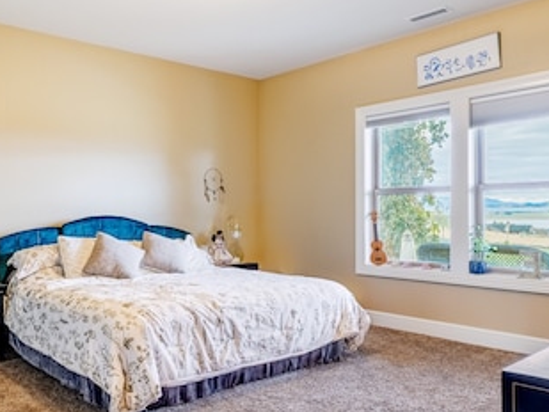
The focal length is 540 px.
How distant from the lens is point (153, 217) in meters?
5.39

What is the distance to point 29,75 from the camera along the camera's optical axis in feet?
14.8

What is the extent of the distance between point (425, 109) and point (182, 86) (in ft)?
8.03

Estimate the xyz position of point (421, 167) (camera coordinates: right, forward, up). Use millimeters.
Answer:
(1315, 5102, 349)

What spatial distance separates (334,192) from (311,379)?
2377 millimetres

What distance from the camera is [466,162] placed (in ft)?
15.3

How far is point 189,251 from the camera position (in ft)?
16.0

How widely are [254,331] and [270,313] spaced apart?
0.58 ft

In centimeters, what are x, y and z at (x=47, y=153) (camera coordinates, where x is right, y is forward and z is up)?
(-202, 461, 46)

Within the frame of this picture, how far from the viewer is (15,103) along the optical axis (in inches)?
174

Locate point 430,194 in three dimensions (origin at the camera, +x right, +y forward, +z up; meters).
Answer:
(1.37, 5.03, 0.10)

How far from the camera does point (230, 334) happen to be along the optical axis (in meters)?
3.31

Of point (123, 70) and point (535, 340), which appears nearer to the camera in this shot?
point (535, 340)

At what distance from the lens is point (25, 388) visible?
10.8 ft

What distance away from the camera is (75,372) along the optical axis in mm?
3037

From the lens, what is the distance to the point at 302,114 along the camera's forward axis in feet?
19.5

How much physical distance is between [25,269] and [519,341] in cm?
383

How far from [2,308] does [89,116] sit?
1.96 metres

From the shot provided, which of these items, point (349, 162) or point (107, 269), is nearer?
point (107, 269)

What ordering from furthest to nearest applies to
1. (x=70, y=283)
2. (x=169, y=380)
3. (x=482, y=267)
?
(x=482, y=267) > (x=70, y=283) > (x=169, y=380)

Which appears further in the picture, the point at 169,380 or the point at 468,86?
the point at 468,86

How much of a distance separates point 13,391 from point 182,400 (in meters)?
1.08

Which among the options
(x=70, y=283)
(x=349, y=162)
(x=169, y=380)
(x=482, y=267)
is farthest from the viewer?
(x=349, y=162)
